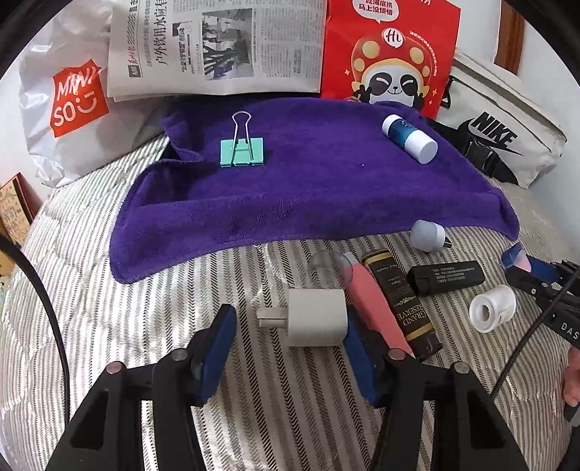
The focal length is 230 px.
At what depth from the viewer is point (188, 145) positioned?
0.207 meters

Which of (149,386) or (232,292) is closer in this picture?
(149,386)

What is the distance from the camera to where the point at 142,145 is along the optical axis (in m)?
0.265

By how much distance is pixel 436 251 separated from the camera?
15.3 cm

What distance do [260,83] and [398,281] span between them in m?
0.265

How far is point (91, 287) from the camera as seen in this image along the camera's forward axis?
127mm

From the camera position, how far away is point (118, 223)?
13.3 cm

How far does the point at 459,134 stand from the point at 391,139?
0.554 ft

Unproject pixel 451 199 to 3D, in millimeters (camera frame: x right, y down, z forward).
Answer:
(132, -32, 157)

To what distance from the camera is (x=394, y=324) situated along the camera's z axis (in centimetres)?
11.4

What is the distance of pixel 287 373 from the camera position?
10.6cm

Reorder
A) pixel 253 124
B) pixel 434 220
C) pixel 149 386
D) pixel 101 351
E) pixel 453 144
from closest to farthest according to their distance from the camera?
pixel 149 386 → pixel 101 351 → pixel 434 220 → pixel 253 124 → pixel 453 144

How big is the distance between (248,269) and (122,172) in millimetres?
220

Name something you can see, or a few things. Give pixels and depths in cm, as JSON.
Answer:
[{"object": "charger", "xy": [316, 322], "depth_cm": 10.1}]

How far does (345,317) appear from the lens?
10.2 centimetres

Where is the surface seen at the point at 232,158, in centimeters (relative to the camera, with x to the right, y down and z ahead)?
(-5.4, -7.3, 20.8)

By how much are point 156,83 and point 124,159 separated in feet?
0.432

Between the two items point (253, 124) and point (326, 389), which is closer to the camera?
point (326, 389)
